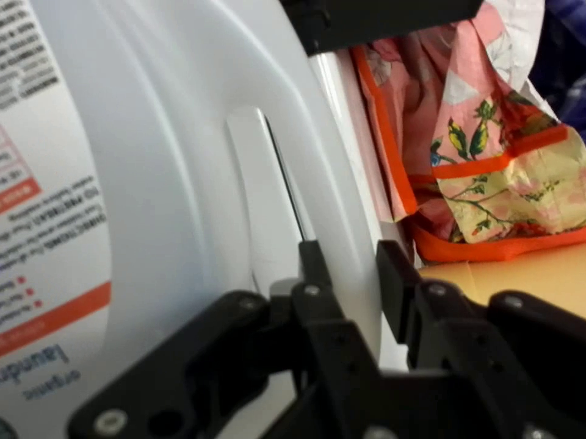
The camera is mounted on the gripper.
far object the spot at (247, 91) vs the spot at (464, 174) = spot at (464, 174)
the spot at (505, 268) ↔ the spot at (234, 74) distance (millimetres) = 317
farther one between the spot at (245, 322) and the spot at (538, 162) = spot at (538, 162)
